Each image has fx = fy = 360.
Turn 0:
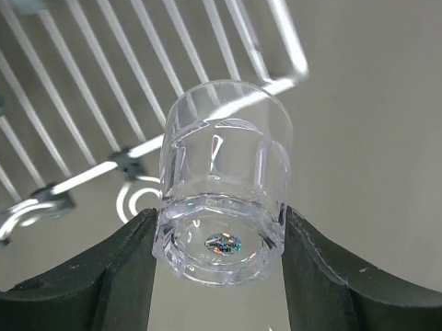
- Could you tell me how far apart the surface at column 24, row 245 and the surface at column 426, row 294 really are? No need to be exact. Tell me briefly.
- About 38 cm, straight-line.
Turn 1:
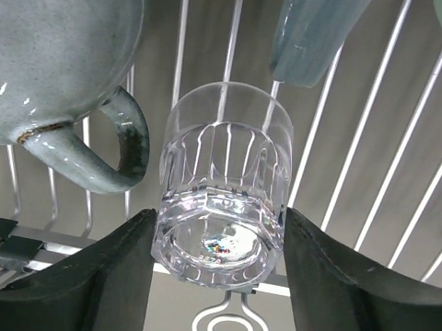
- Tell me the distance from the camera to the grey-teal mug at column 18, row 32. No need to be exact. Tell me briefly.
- Roughly 9 cm from the viewpoint.
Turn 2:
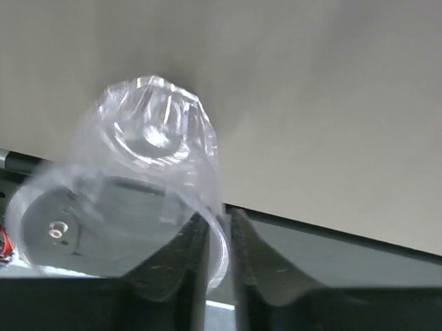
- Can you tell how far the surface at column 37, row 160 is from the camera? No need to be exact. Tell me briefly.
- Roughly 23 cm.
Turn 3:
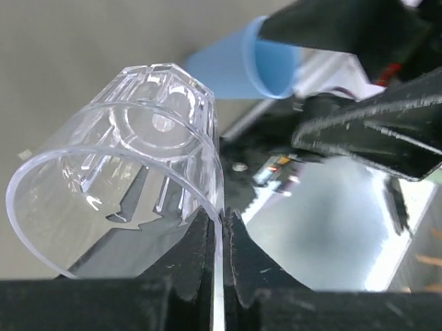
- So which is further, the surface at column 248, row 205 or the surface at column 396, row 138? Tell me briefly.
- It would be the surface at column 248, row 205.
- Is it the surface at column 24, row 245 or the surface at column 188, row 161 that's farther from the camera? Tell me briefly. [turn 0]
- Probably the surface at column 24, row 245.
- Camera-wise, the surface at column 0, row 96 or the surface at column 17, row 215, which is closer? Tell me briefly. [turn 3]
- Should be the surface at column 17, row 215.
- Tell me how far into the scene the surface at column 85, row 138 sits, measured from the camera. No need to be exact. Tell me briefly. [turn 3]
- The depth is 12 cm.
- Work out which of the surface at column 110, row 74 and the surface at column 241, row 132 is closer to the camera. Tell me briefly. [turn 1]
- The surface at column 110, row 74 is in front.
